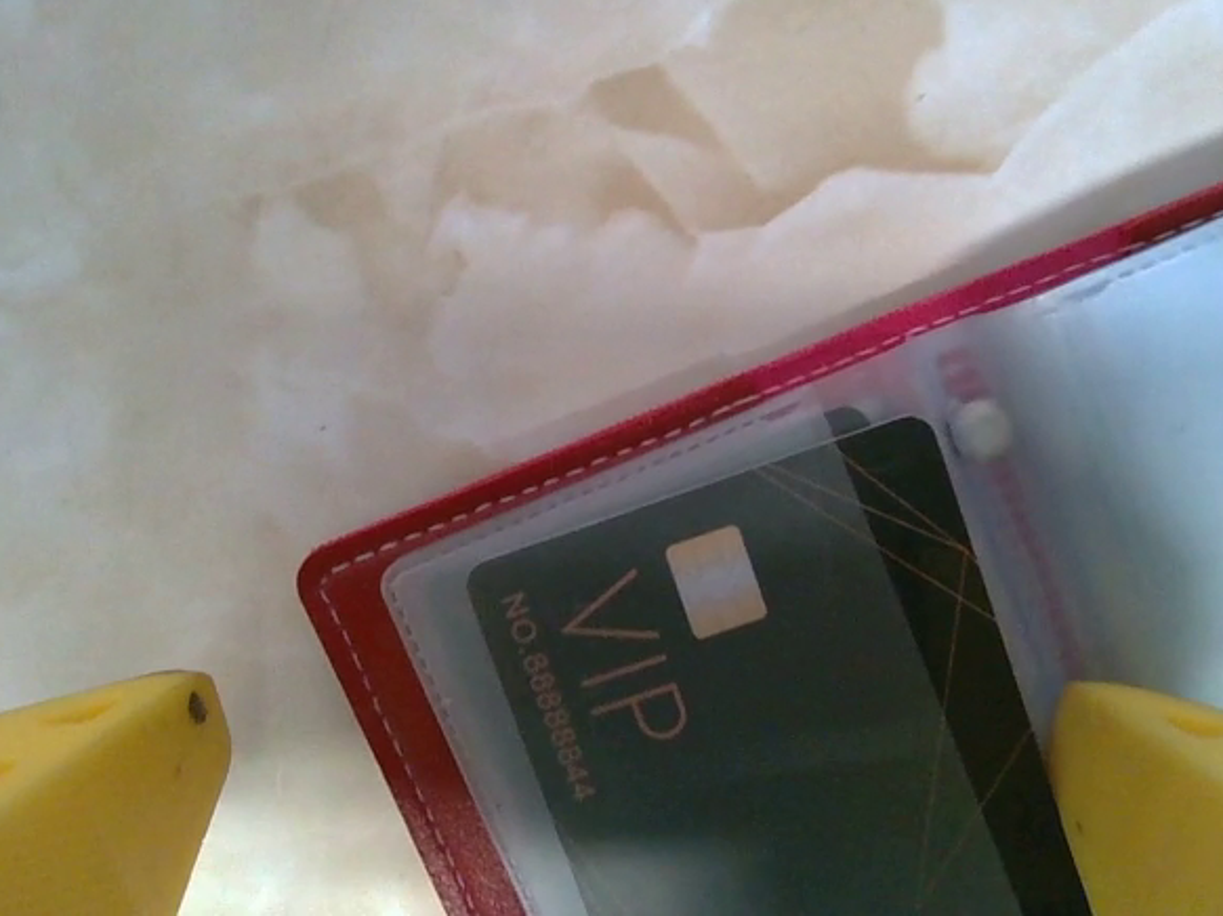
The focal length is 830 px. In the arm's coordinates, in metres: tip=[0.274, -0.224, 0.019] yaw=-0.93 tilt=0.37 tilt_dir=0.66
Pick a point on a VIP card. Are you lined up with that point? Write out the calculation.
VIP card: pixel (749, 730)
Where the gripper would land: (636, 720)
Offset right in the picture ≈ 0.012 m
Offset up in the picture ≈ 0.000 m
Picture right, in the arm's axes = (cos(yaw), sin(yaw)) = (cos(-0.93), sin(-0.93)) = (0.598, -0.802)
Picture up, in the arm's axes = (-sin(yaw), cos(yaw)) = (0.802, 0.598)
Move = offset right × picture right + offset up × picture up = 0.012 × (0.598, -0.802) + 0.000 × (0.802, 0.598) = (0.007, -0.010) m
New position = tip + move = (0.274, -0.224) + (0.007, -0.010) = (0.281, -0.234) m
Distance to move = √(0.007² + (-0.010)²) = 0.012 m
Lined up (within 0.02 m)? 0.012 < 0.02, so yes
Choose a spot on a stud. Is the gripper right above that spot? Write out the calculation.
Stud: pixel (984, 431)
Where the gripper would land: (636, 720)
Offset right in the picture ≈ 0.038 m
Offset up in the picture ≈ 0.033 m
Picture right, in the arm's axes = (cos(yaw), sin(yaw)) = (cos(-0.93), sin(-0.93)) = (0.598, -0.802)
Picture up, in the arm's axes = (-sin(yaw), cos(yaw)) = (0.802, 0.598)
Move = offset right × picture right + offset up × picture up = 0.038 × (0.598, -0.802) + 0.033 × (0.802, 0.598) = (0.049, -0.011) m
New position = tip + move = (0.274, -0.224) + (0.049, -0.011) = (0.323, -0.235) m
Distance to move = √(0.049² + (-0.011)²) = 0.050 m
Lined up (within 0.02 m)? 0.050 ≥ 0.02, so no
